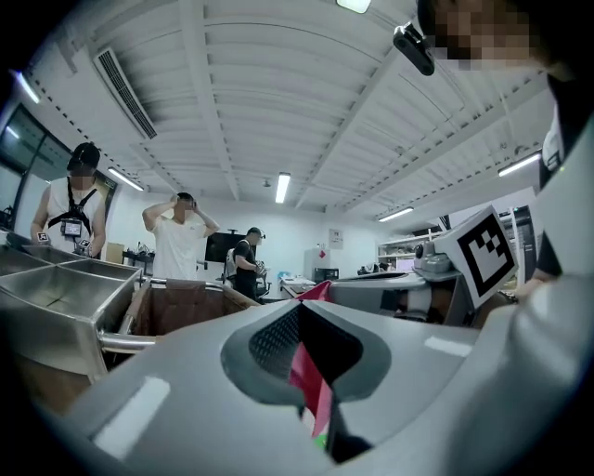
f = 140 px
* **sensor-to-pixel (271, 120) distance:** 1.6 metres.
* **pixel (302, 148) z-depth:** 2.1 metres.
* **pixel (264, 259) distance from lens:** 3.4 metres.
